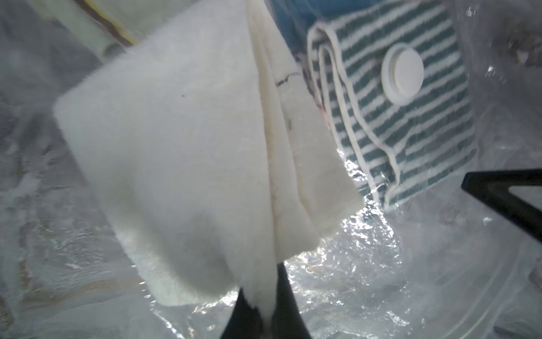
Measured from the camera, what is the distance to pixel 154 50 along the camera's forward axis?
0.123 metres

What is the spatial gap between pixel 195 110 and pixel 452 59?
305 mm

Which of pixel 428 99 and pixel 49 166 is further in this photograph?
pixel 428 99

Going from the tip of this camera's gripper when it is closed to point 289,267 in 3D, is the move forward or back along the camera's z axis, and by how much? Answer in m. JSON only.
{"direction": "forward", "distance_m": 0.121}

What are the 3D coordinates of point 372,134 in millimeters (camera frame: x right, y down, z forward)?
(109, -26, 198)

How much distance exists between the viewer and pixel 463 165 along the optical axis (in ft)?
0.831

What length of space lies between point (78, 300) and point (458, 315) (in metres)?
0.452

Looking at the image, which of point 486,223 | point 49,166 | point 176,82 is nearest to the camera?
point 176,82

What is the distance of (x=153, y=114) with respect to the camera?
0.412 feet

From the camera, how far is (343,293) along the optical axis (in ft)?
0.749

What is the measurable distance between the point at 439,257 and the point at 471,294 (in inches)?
2.95

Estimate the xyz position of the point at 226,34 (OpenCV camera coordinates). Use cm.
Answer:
(-2.6, -7.5, 11.9)

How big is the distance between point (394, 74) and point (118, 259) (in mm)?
313

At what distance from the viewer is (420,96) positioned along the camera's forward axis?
0.720 feet

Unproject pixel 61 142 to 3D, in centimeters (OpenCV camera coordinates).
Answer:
(-19.8, -1.7, 18.1)

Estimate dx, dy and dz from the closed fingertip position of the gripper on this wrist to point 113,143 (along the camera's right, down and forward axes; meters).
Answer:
(-0.107, -0.062, 0.036)

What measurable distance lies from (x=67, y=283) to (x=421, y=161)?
40.2 cm

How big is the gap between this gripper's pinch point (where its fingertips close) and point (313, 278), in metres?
0.158

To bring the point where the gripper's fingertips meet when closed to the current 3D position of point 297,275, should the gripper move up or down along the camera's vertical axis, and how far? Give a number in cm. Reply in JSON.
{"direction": "down", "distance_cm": 7.2}

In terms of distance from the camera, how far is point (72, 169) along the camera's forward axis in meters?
0.183

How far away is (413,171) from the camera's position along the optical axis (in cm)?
23.5

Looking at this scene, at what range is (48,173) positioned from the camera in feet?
0.586

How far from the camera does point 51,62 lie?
0.179 meters

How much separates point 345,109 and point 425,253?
0.215 meters

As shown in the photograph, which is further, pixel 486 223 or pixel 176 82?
pixel 486 223

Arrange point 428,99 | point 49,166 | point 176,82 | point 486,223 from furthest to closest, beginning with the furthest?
point 486,223, point 428,99, point 49,166, point 176,82

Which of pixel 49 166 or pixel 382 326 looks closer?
pixel 49 166
